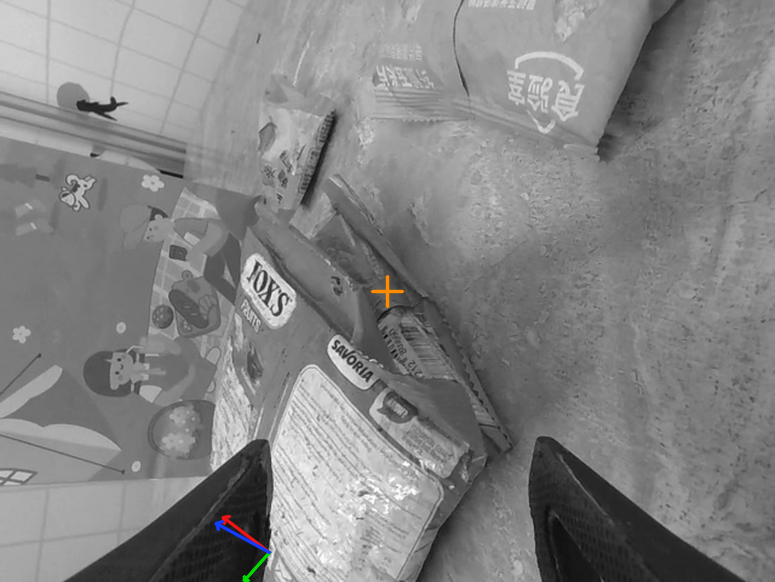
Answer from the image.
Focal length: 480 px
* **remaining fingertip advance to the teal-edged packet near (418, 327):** 6 cm.
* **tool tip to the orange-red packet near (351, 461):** 4 cm.
